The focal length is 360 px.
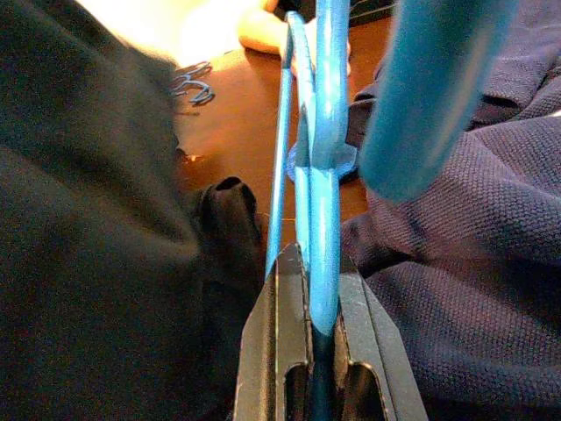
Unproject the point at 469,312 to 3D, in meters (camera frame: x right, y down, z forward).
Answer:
(0.064, 0.037, 0.120)

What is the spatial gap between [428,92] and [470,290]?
8.8 cm

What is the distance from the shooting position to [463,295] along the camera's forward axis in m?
0.125

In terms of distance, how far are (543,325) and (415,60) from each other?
0.319 feet

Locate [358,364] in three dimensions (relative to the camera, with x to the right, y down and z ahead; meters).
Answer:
(0.014, 0.029, 0.064)

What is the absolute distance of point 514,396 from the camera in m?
0.098

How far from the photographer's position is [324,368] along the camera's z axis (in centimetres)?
7.2

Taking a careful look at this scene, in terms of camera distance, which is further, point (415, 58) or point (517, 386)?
point (517, 386)

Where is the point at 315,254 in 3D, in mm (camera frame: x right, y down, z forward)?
(7, 11, 75)

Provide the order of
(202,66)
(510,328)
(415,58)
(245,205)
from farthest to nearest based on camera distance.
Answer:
(202,66) > (245,205) > (510,328) > (415,58)

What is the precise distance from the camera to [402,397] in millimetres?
61

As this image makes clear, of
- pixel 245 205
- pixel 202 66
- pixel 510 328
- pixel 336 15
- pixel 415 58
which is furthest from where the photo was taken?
pixel 202 66

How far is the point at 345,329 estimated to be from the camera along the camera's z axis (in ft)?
0.228

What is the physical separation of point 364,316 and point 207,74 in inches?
28.75

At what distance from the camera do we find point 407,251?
154 mm

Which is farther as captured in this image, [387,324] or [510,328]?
[510,328]

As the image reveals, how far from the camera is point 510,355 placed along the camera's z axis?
10.7cm

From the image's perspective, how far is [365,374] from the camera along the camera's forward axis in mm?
64

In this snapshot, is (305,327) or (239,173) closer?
(305,327)

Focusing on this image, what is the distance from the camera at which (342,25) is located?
3.22 inches

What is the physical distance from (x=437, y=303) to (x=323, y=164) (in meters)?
0.081

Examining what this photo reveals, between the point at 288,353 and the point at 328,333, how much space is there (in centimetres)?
1.1
